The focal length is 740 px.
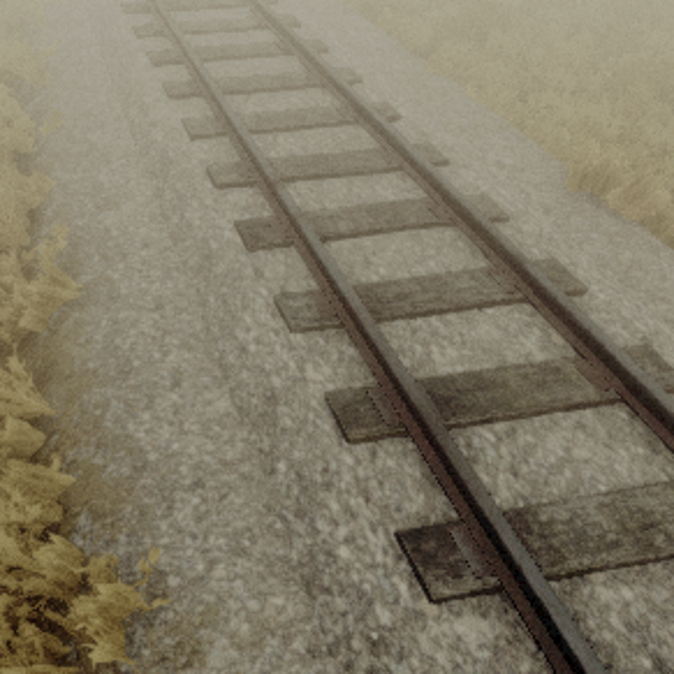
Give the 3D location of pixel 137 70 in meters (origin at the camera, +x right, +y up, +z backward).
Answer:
(-2.73, 3.50, -10.10)

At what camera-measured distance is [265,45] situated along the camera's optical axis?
11.0 m

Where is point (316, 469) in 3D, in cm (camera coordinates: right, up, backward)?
(-15, -85, -465)

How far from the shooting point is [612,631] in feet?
13.1

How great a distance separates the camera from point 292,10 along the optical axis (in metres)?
12.7

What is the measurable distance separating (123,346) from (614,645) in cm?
381

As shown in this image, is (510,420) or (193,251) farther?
(193,251)

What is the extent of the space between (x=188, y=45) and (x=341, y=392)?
6917 millimetres

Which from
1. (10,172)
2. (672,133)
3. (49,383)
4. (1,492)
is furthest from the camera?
(672,133)

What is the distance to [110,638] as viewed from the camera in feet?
12.0

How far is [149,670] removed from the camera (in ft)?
11.8

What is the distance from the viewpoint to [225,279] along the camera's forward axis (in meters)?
6.30

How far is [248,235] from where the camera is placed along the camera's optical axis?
6.75 m

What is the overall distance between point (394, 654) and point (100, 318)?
3617mm

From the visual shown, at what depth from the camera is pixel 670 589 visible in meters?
4.26

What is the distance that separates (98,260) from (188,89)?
12.2 ft

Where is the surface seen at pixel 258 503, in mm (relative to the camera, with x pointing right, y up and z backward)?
(-505, -1052, -4523)

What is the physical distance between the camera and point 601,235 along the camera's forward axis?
7793mm

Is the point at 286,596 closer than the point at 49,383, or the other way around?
the point at 286,596

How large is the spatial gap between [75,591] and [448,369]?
3.04 m

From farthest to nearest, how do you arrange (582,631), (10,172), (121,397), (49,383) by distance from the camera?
1. (10,172)
2. (49,383)
3. (121,397)
4. (582,631)

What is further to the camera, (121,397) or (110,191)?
(110,191)

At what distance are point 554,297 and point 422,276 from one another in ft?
3.35
